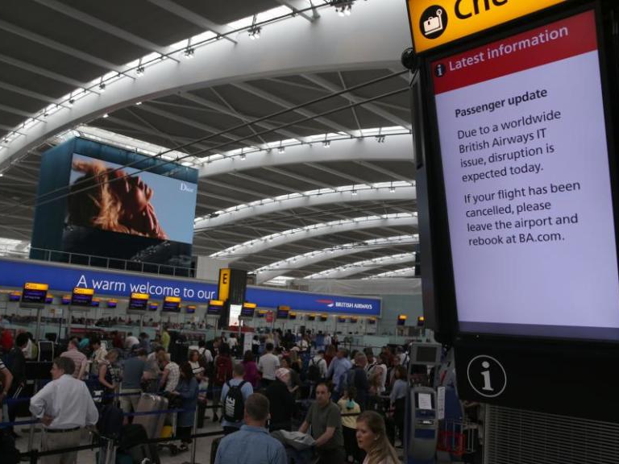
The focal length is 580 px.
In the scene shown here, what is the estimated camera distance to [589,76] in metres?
1.80

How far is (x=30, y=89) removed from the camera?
19.6 m

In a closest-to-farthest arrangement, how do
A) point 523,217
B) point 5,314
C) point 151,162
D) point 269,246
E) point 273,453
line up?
1. point 523,217
2. point 273,453
3. point 5,314
4. point 151,162
5. point 269,246

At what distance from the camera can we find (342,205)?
3468cm

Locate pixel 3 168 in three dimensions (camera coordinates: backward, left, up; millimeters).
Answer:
(-25746, 13623, 2818)

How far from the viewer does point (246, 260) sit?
5509 cm

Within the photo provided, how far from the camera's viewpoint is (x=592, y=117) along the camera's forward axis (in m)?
1.79

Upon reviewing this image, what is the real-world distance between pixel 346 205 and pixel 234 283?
16.0 meters

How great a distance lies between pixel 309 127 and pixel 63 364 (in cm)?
1733

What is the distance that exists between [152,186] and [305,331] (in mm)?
10223

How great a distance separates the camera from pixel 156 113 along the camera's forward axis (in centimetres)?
2245

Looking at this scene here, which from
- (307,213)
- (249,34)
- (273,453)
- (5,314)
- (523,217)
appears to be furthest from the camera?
(307,213)

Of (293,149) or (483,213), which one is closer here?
(483,213)

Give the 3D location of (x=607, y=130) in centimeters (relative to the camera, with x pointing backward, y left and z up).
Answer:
(-176, -91, 31)

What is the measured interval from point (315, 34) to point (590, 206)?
42.7ft

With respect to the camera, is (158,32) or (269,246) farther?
(269,246)

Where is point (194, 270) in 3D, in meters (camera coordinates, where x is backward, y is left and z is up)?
(-27.45, 5.46, -1.82)

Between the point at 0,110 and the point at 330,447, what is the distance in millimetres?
20480

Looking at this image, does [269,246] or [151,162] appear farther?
[269,246]

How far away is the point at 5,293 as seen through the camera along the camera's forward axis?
21.3 metres

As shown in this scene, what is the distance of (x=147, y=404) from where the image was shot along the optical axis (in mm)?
8534

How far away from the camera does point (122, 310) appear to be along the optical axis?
24612mm

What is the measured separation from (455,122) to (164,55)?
52.9 ft
